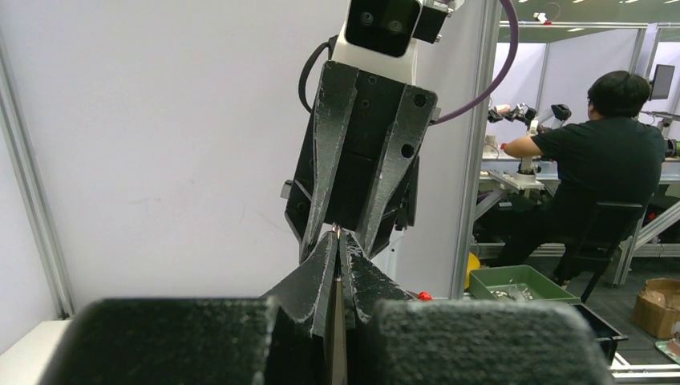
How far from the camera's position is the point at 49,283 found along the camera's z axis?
2.738 ft

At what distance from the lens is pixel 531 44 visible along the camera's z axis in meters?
2.95

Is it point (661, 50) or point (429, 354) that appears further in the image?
point (661, 50)

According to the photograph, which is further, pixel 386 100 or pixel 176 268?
pixel 176 268

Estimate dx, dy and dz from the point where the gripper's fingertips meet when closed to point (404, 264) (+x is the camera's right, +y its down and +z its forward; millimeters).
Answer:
(154, 154, 731)

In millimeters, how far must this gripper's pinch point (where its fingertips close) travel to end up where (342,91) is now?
99

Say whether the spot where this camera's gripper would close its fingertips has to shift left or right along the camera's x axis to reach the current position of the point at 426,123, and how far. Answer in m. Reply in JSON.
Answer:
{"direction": "right", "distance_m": 0.051}

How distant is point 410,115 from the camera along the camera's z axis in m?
0.21

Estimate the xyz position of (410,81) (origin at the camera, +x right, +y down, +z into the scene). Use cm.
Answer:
(4.3, -7.5, 22.6)

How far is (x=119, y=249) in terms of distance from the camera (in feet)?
2.71

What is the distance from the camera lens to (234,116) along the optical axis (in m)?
0.74

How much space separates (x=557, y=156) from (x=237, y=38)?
4.968ft

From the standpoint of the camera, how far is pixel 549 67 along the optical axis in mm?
3001

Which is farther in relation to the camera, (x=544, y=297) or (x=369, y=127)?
(x=544, y=297)

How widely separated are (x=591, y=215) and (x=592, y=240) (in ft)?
0.53

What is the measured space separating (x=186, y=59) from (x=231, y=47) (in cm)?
9.5

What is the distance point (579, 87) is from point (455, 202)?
2680mm

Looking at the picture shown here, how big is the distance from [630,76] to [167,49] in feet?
5.82

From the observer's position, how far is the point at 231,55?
70.1 centimetres

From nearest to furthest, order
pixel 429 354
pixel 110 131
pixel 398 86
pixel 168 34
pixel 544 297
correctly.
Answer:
pixel 429 354 < pixel 398 86 < pixel 168 34 < pixel 110 131 < pixel 544 297

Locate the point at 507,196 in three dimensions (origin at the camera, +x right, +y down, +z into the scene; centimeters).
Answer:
(106.7, 0.0, 225.6)

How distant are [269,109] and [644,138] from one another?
5.277 ft

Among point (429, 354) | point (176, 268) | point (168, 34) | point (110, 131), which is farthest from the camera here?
point (176, 268)

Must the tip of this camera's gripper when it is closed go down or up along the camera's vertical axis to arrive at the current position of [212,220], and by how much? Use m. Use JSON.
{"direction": "down", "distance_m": 0.040}

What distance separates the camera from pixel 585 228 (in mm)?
1633

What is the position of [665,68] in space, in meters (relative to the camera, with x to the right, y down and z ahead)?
(1.989, -0.789, 2.130)

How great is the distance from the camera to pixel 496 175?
6.843 feet
